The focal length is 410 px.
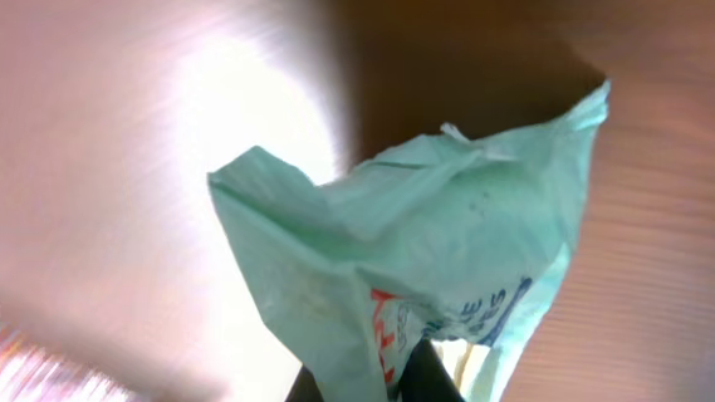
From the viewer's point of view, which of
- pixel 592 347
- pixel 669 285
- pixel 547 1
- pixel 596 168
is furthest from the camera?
pixel 592 347

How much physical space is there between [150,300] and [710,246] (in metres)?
0.17

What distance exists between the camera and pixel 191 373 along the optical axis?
0.531 feet

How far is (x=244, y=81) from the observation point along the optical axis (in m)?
0.08

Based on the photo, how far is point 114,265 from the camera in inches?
4.66

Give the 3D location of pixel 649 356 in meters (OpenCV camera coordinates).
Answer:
(0.108, 0.058, 0.149)

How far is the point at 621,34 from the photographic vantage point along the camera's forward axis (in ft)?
0.24

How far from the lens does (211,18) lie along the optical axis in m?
0.07

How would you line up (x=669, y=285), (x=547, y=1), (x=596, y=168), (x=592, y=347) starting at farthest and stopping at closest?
1. (x=592, y=347)
2. (x=669, y=285)
3. (x=596, y=168)
4. (x=547, y=1)

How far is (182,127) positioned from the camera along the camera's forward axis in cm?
8.8

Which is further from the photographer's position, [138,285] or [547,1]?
[138,285]

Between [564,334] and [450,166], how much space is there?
0.301 ft

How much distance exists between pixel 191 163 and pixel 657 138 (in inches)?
4.10

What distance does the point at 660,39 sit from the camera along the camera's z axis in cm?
7.4

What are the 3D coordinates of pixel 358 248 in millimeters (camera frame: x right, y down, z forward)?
(0, 9, 74)

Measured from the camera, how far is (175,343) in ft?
0.48

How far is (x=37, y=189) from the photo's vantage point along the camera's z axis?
100 millimetres

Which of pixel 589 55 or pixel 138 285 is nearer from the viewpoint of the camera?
pixel 589 55

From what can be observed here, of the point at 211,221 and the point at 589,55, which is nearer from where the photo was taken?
the point at 589,55

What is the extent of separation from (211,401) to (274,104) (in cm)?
15.1

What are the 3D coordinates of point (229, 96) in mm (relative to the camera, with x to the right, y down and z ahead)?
(-26, -21, 83)

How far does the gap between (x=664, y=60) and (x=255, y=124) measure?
8.1cm

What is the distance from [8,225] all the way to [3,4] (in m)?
0.06
